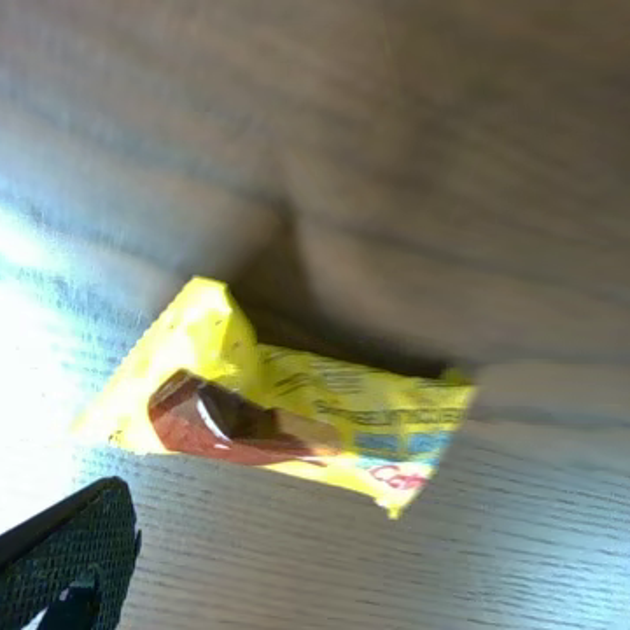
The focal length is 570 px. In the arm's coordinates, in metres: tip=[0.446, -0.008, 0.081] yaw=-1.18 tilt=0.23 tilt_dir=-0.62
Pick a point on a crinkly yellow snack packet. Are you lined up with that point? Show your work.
Crinkly yellow snack packet: at (345, 426)
Spot straight below the gripper: (323, 341)
Offset right in the image ≈ 0.003 m
Offset up in the image ≈ -0.016 m
Image right, in the arm's axes = (cos(yaw), sin(yaw)) = (cos(-1.18), sin(-1.18)) = (0.381, -0.925)
Image up, in the arm's axes = (-sin(yaw), cos(yaw)) = (0.925, 0.381)
Move = offset right * image right + offset up * image up = 0.003 * (0.381, -0.925) + (-0.016) * (0.925, 0.381) = (-0.014, -0.009) m
Goal = tip + move = (0.446, -0.008) + (-0.014, -0.009) = (0.432, -0.017) m
Distance to move = sqrt((-0.014)^2 + (-0.009)^2) = 0.017 m
Lined up (within 0.02 m)? 0.017 < 0.02, so yes
